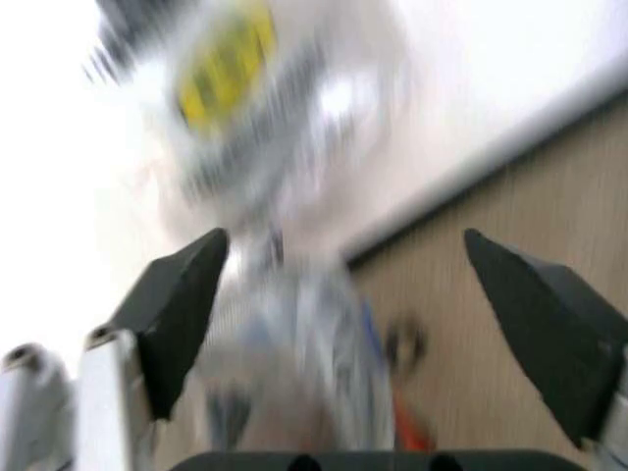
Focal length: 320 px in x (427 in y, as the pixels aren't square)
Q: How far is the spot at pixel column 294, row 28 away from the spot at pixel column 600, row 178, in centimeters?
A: ~44.2 centimeters
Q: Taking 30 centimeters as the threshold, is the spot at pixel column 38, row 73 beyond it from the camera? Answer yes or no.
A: yes
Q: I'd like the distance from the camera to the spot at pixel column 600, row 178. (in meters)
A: I'd estimate 0.436 meters.
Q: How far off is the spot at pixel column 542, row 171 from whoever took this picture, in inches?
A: Maybe 19.1 inches.
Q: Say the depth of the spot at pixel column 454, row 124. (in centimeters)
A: The spot at pixel column 454, row 124 sits about 44.4 centimeters away.
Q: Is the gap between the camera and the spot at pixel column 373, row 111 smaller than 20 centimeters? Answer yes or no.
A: no
